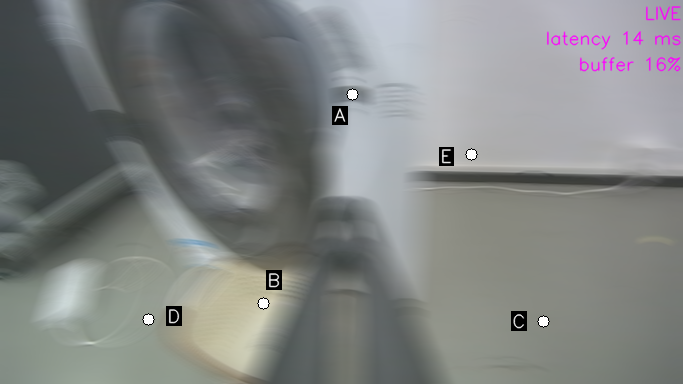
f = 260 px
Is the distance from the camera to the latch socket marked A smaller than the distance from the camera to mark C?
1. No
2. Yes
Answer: 2. Yes
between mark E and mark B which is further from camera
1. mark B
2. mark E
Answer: 2. mark E
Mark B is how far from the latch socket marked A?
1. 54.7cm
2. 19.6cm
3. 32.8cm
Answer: 1. 54.7cm
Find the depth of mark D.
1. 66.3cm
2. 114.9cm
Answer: 1. 66.3cm
